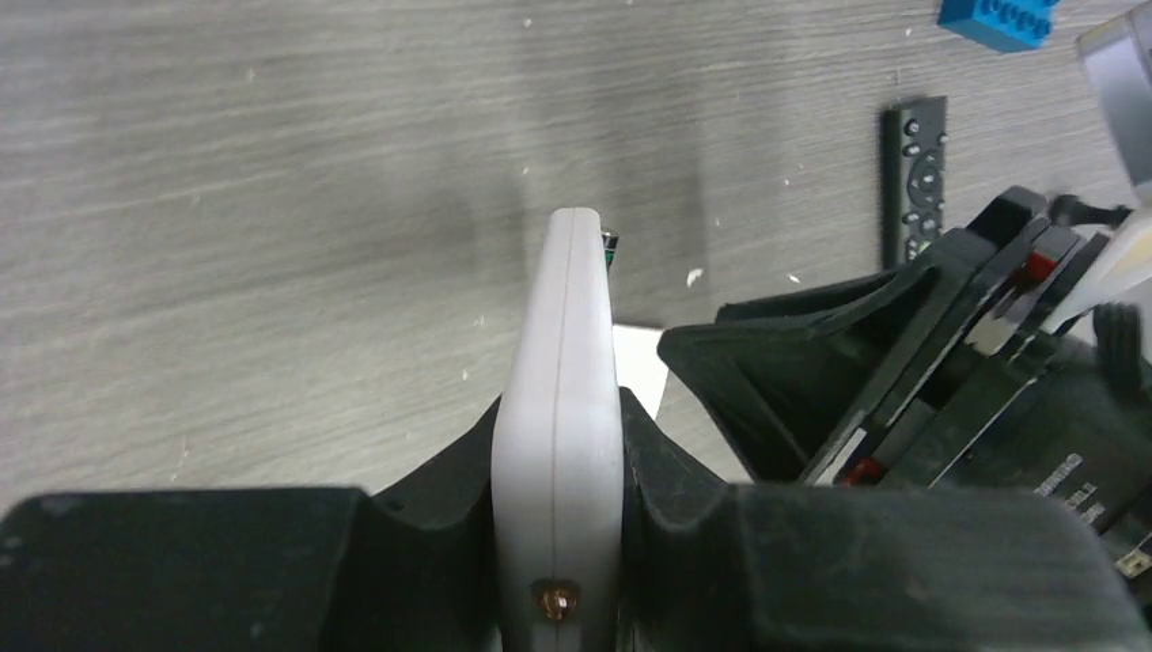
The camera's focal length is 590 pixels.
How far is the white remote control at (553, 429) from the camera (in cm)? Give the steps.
Physical size: about 1.7 cm
Opposite edges: (495, 429), (621, 429)
Size in pixels = 621 - 495 = 126 px
Depth = focal length * physical size / size in pixels = 590 * 1.7 / 126 = 8.0 cm
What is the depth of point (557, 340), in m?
0.097
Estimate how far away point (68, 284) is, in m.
0.177
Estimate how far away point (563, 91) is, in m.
0.228
